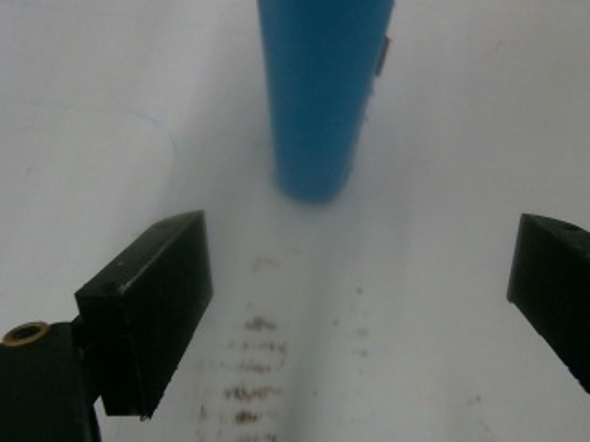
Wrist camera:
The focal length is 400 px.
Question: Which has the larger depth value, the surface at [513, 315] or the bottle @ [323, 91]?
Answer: surface at [513, 315]

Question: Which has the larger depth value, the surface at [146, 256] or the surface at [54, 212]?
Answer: surface at [54, 212]

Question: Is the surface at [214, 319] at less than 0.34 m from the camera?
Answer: Yes

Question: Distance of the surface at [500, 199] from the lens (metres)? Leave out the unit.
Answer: 0.237

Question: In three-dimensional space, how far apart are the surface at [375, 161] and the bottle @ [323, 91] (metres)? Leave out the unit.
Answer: 0.107

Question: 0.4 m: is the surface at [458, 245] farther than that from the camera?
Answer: No

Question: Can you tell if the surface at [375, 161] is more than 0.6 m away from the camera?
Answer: No

